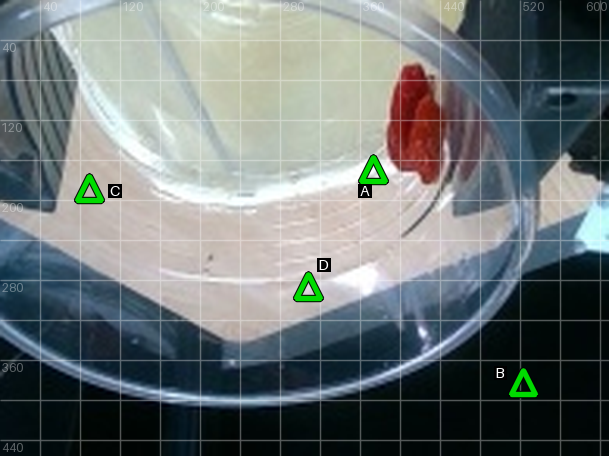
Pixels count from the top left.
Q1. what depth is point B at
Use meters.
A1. Roughly 1.249 meters.

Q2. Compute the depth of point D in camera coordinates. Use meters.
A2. Roughly 0.128 meters.

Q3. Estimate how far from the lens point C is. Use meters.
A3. Roughly 0.121 meters.

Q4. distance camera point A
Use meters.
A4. Roughly 0.134 meters.

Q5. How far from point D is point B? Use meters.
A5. Roughly 1.222 meters.

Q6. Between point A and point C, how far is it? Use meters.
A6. Roughly 0.053 meters.

